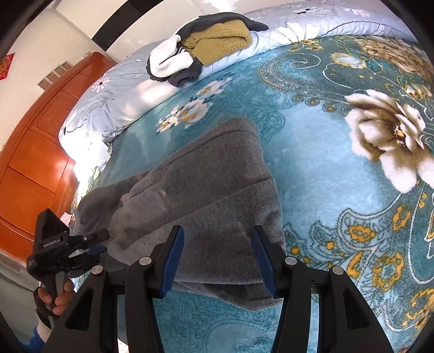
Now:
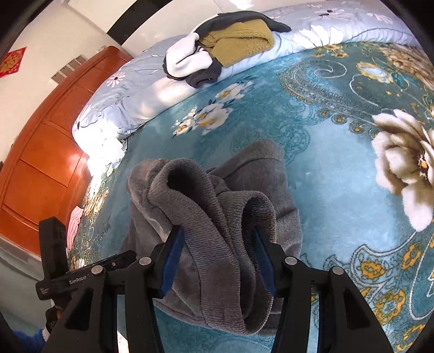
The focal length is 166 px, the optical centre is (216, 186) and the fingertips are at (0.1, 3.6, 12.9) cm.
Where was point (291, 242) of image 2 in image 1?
[269, 207]
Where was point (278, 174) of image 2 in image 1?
[252, 144]
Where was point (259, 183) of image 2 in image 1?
[235, 152]
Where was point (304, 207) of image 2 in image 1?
[283, 179]
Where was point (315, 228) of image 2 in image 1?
[296, 197]
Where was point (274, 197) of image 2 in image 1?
[249, 164]
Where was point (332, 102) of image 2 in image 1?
[306, 88]
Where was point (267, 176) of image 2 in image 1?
[242, 146]
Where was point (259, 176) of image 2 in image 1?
[235, 146]
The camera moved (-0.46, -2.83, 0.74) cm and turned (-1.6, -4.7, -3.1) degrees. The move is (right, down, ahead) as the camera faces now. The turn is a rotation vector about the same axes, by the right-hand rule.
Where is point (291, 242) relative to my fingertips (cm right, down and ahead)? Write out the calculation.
In image 1: (269, 207)
Lens distortion: too large to triangulate
Depth ≈ 12.2 cm
Right of the camera ≈ 6.2 cm
Down from the camera ≈ 4.6 cm
Offset = (right, down, depth) - fingertips = (6.2, 4.6, 12.2) - (0.1, 3.6, 12.9) = (6.1, 1.0, -0.7) cm
Between the fingers? no
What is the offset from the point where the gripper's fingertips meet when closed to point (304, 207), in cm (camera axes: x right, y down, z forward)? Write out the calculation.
In image 1: (283, 179)
Lens distortion: large, but it mostly cancels out here
Corrected for the turn = (283, 179) rotated by (1.6, 4.7, 3.1) degrees = (300, 178)
Disparity in y = 178 - 207 = -29 px
Pixels from centre = 178 - 186 = -8 px
Depth = (focal length · move down - pixels from centre · move ahead) / disparity = (166 · (-2.83) - (-8) · 0.74) / (-29) = (-469.78 - (-5.92)) / (-29) = -463.86 / (-29) = 16.0 cm
Right of the camera ≈ 9.5 cm
Down from the camera ≈ 2.3 cm
Offset = (right, down, depth) - fingertips = (9.5, 2.3, 16.0) - (0.1, 3.6, 12.9) = (9.4, -1.3, 3.1) cm
Between the fingers? no
